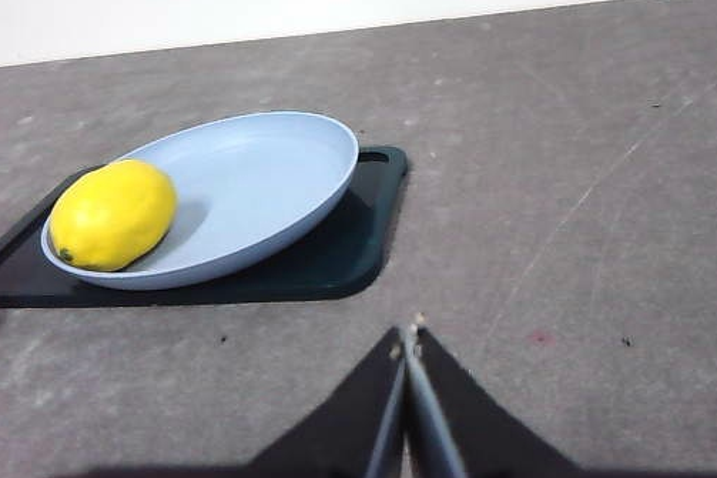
> I'd like the distance from the camera to the plate. Report lengths in centimetres. Answer in JSON.
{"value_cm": 44.6}
> I'd like the distance from the camera to the lemon. Report lengths in centimetres. Answer in JSON.
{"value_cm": 35.6}
> I'd like the distance from the camera to the black tray. Report lengths in centimetres. Answer in JSON.
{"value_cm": 36.7}
> I need the width of the lemon. Report lengths in centimetres. Answer in JSON.
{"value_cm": 7.2}
